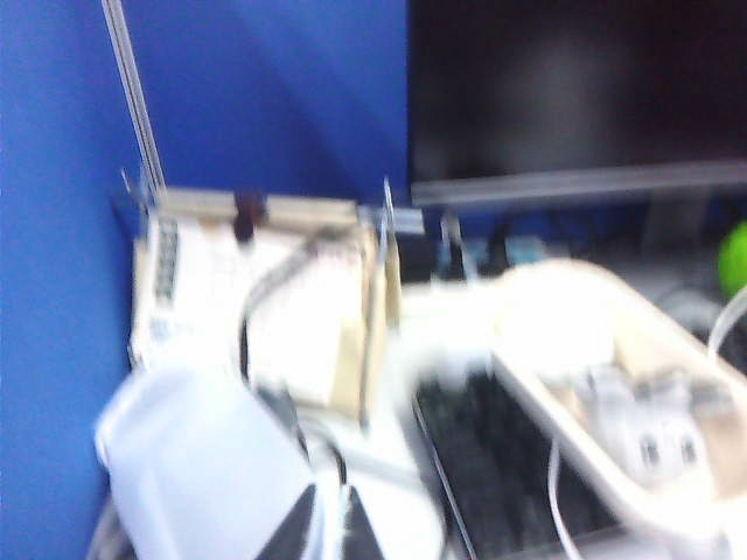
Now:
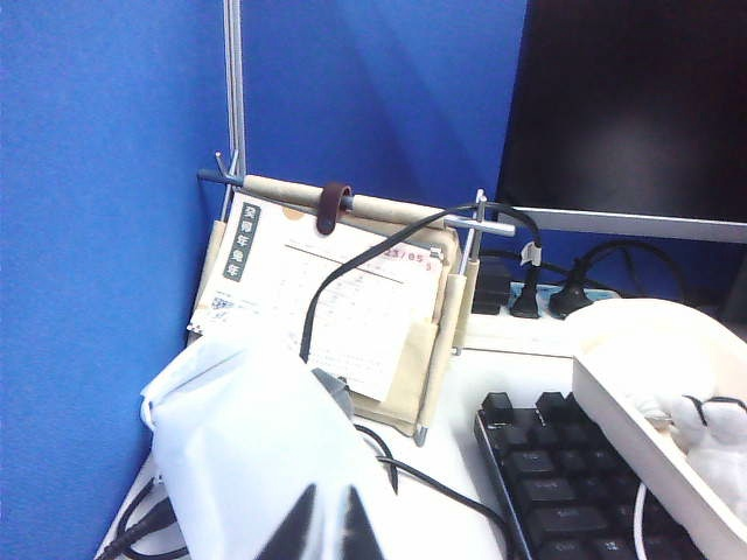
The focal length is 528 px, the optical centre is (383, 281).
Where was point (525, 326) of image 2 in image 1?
[455, 292]
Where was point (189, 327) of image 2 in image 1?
[127, 349]
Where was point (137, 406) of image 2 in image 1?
[90, 441]
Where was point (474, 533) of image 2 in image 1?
[417, 506]
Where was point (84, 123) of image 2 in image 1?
out of view
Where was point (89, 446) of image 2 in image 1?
[46, 500]
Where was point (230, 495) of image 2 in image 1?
[185, 527]
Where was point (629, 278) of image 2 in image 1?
[551, 223]
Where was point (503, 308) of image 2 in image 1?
[433, 274]
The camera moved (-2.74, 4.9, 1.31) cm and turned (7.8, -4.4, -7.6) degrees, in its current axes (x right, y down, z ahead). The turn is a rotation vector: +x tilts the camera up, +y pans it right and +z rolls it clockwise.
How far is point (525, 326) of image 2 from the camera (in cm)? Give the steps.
Match in image 1: (455, 292)
Lens distortion: small
Without the rotation = (455, 292) rotated by (-7.8, 4.4, 7.6) degrees = (491, 378)
Parallax in y = 378 - 326 = 52 px
Pixels from centre = 378 - 281 = 97 px
Depth = (focal length * move down - pixels from centre * move ahead) / parallax = (528 * 4.9 - 97 * 1.31) / 52 = (2587.2 - 127.07) / 52 = 2460.13 / 52 = 47.3 cm
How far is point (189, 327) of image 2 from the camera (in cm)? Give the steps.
Match in image 1: (127, 349)
Lens distortion: small
Without the rotation = (127, 349) rotated by (-7.8, 4.4, 7.6) degrees = (159, 388)
Parallax in y = 388 - 327 = 61 px
Pixels from centre = 388 - 281 = 107 px
Depth = (focal length * move down - pixels from centre * move ahead) / parallax = (528 * 4.9 - 107 * 1.31) / 61 = (2587.2 - 140.17) / 61 = 2447.03 / 61 = 40.1 cm
